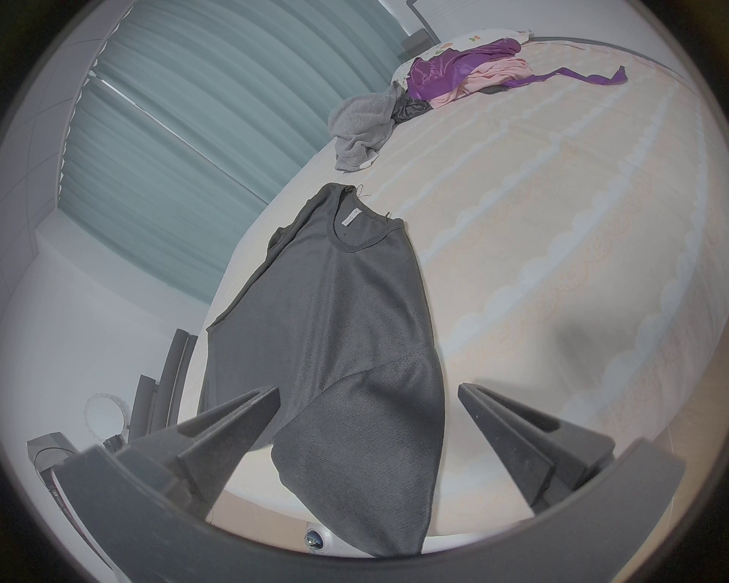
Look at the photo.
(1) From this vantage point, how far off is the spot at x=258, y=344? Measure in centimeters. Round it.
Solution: 28
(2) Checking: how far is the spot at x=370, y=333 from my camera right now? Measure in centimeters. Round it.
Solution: 16
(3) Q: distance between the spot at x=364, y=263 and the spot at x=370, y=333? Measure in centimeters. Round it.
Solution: 8
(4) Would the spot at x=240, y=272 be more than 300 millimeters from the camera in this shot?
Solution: Yes
